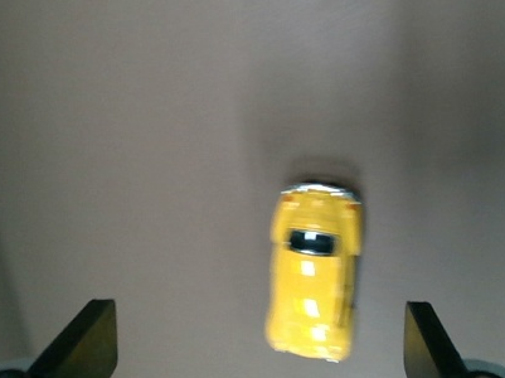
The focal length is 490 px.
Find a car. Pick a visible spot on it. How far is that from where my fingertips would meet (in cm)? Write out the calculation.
Where the fingertips would meet: pixel (262, 311), depth ≈ 16.4 cm
Car: pixel (315, 275), depth ≈ 25.1 cm
Forward = object depth - fingertip depth = 25.1 - 16.4 = 8.7 cm
Right of the fingertips ≈ 2.2 cm
Down from the fingertips ≈ 1.4 cm
Straight-line distance = √(forward² + right² + down²) = √(8.7² + 2.2² + 1.4²) = 9.1 cm
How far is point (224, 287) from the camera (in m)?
0.306
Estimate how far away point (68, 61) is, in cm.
27.6
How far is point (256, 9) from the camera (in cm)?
24.3
